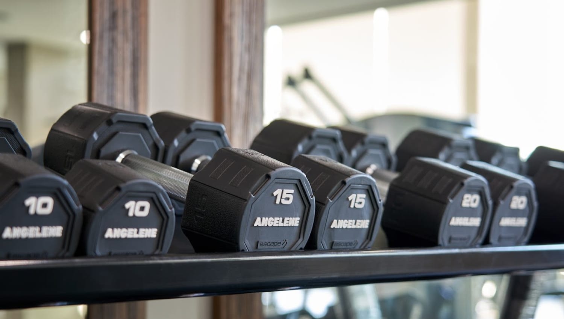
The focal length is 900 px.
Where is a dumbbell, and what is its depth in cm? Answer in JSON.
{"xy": [211, 193], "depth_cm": 88.6}
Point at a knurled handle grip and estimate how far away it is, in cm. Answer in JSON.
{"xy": [159, 174], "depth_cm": 96.0}
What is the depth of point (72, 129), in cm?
98.8
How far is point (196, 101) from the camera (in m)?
1.426
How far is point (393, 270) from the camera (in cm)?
95.0
